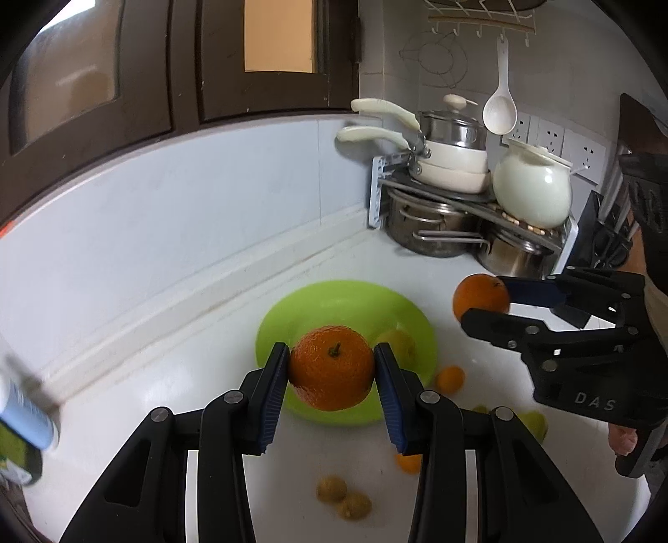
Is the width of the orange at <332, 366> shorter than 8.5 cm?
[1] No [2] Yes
2
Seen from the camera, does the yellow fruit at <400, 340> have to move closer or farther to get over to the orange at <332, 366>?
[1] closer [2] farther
1
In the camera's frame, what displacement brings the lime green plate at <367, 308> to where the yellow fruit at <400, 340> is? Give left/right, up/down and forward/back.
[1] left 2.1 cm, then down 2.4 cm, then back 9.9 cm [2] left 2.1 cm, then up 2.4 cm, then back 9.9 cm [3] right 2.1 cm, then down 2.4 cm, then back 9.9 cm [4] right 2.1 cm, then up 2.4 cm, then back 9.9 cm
3
